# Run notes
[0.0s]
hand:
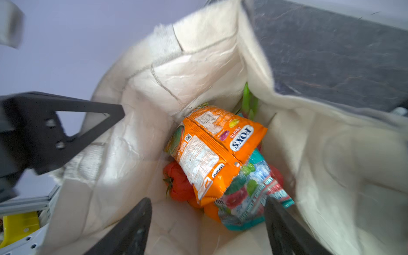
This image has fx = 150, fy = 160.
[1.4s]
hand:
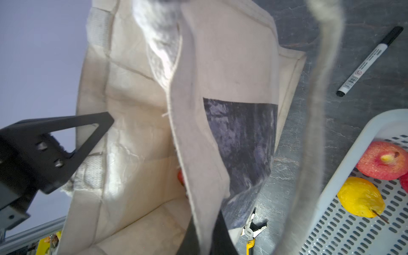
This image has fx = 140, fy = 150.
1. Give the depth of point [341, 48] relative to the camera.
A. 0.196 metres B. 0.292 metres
B
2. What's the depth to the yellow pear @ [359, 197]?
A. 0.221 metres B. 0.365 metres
A
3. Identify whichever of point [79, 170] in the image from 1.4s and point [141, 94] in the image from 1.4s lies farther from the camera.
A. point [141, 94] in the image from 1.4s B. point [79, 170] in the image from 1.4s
A
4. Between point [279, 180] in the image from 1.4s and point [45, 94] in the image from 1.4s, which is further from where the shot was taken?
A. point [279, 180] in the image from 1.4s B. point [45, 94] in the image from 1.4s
B
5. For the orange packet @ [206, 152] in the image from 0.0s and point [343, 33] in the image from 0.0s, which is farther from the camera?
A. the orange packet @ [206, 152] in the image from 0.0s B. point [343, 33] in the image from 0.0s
B
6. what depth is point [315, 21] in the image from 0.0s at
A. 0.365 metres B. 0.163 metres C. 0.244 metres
A
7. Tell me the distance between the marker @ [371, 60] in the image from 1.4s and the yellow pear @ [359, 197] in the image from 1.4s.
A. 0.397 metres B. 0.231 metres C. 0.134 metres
B
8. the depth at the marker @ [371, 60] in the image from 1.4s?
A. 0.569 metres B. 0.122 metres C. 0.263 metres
C
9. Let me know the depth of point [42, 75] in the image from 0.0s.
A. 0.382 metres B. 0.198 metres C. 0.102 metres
A
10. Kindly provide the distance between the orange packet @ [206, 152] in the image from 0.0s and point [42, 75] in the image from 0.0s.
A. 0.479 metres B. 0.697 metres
A
